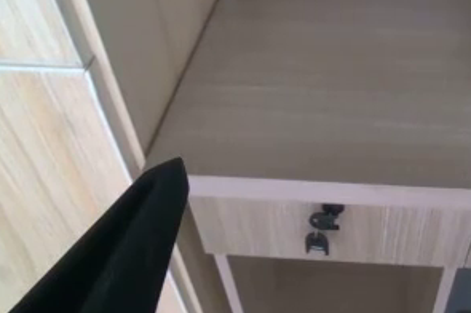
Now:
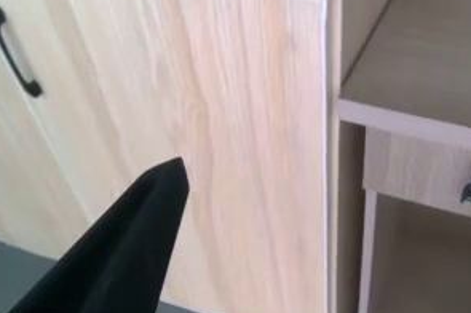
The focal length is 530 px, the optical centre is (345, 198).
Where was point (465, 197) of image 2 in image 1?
[309, 246]
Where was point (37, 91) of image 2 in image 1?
out of view
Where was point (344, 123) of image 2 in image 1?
hidden
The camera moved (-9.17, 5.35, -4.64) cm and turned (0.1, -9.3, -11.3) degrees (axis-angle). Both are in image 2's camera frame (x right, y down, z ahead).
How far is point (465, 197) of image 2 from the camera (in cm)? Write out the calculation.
Match in image 1: (309, 246)
Lens distortion: small
With the camera's turn undone = (309, 246) rotated by (-0.1, 9.3, 11.3) degrees = (386, 247)
Shift in x = 386 − 465 = -79 px
Pixels from centre = 386 − 345 = 41 px
Depth = (focal length × move right − pixels from centre × move ahead) / shift = (530 × (-9.17) − 41 × (-4.64)) / (-79) = (-4860.1 − (-190.24)) / (-79) = -4669.86 / (-79) = 59.1 cm
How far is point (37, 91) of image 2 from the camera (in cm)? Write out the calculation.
Match in image 1: out of view, so can't triangulate
Depth ≈ 69.4 cm
